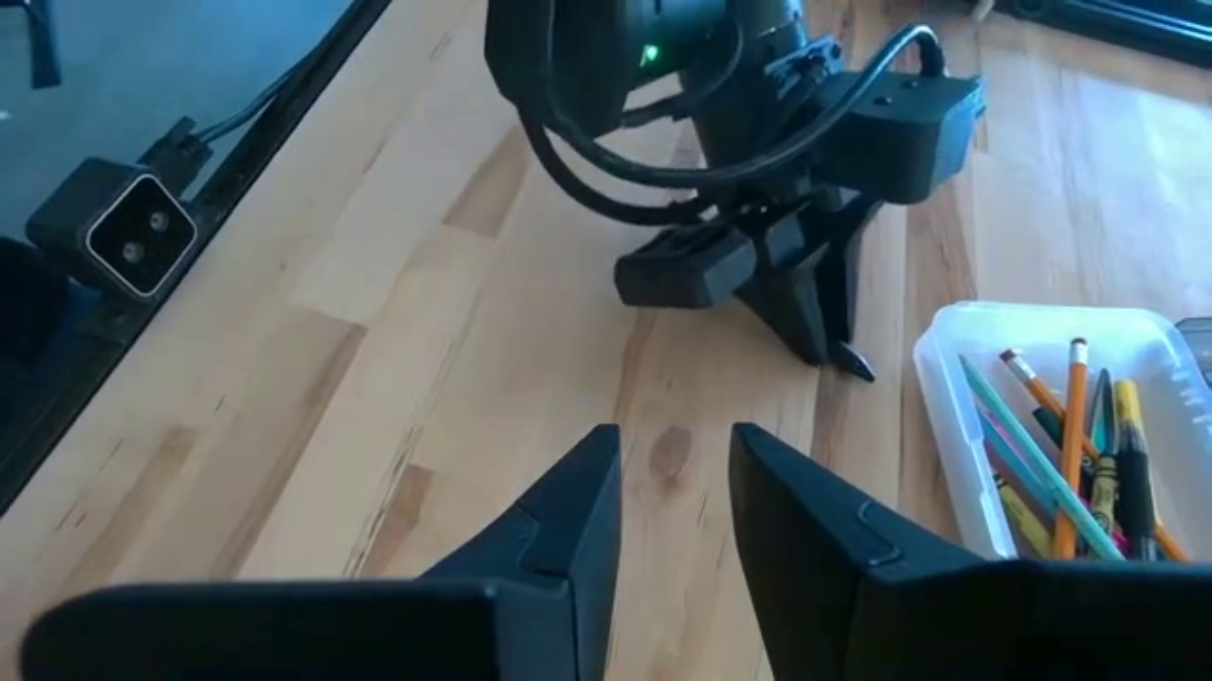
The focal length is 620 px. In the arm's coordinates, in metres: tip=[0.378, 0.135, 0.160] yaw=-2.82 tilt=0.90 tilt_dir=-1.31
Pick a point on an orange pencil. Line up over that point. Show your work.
Orange pencil: at (1080, 352)
Spot straight below the gripper: (609, 596)
Offset right in the picture ≈ 0.242 m
Offset up in the picture ≈ 0.119 m
Picture right, in the arm's axes = (cos(yaw), sin(yaw)) = (cos(-2.82), sin(-2.82)) = (-0.949, -0.316)
Picture up, in the arm's axes = (-sin(yaw), cos(yaw)) = (0.316, -0.949)
Move = offset right * picture right + offset up * picture up = 0.242 * (-0.949, -0.316) + 0.119 * (0.316, -0.949) = (-0.192, -0.189) m
Goal = tip + move = (0.378, 0.135) + (-0.192, -0.189) = (0.186, -0.054) m
Length of the move = sqrt((-0.192)^2 + (-0.189)^2) = 0.269 m
Lined up before the move (within 0.02 m)? 0.269 >= 0.02, so no
